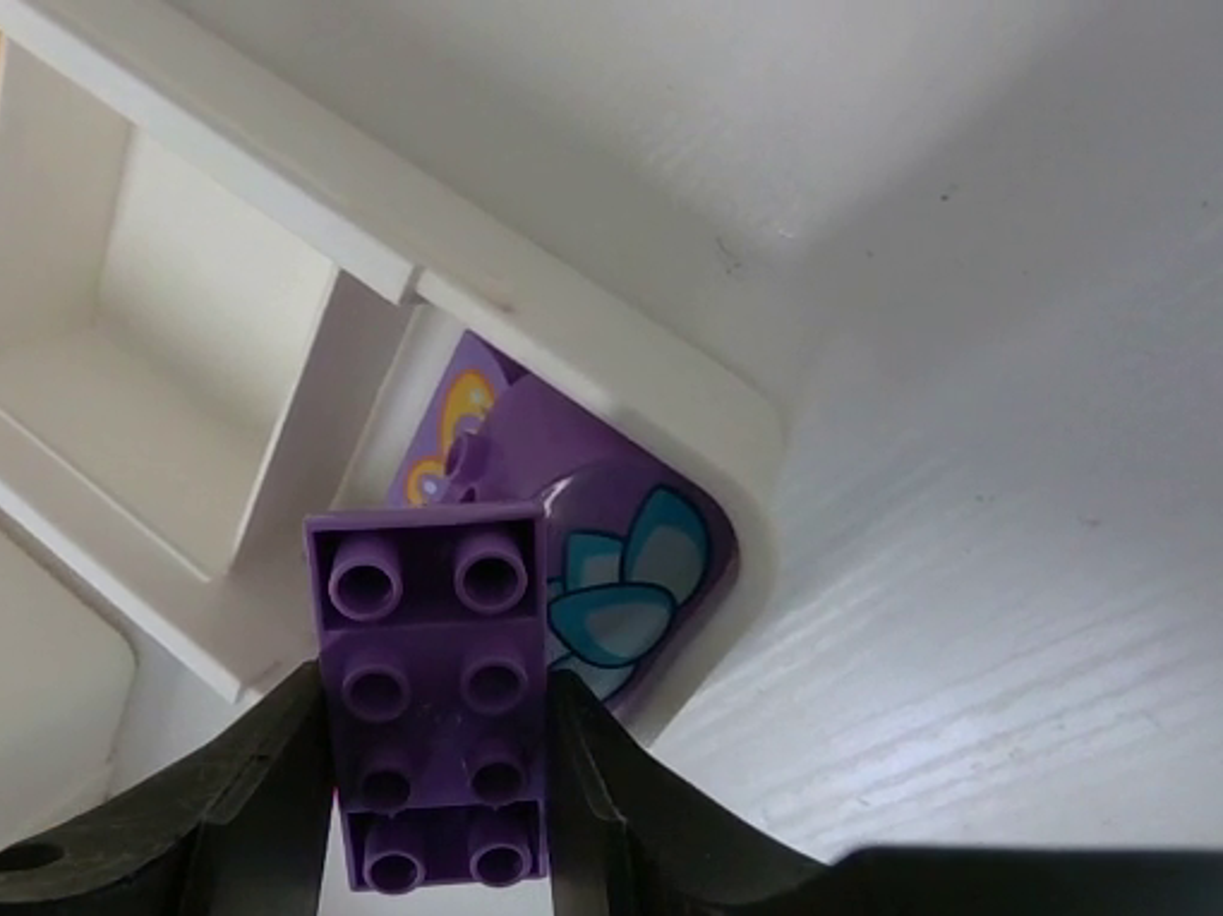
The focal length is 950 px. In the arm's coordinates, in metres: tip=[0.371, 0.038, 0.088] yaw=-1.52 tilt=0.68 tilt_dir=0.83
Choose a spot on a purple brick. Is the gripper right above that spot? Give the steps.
Purple brick: at (432, 593)
Spot straight below the gripper: (439, 689)
Gap right in the picture ≈ 0.006 m
Gap up in the picture ≈ 0.022 m
Picture right, in the arm's axes = (cos(yaw), sin(yaw)) = (cos(-1.52), sin(-1.52)) = (0.051, -0.999)
Picture up, in the arm's axes = (-sin(yaw), cos(yaw)) = (0.999, 0.051)
Move = gap right × picture right + gap up × picture up = 0.006 × (0.051, -0.999) + 0.022 × (0.999, 0.051) = (0.022, -0.005) m
Goal = tip + move = (0.371, 0.038) + (0.022, -0.005) = (0.393, 0.033) m
Length of the move = √(0.022² + (-0.005)²) = 0.023 m
Lined up (within 0.02 m)? 0.023 ≥ 0.02, so no
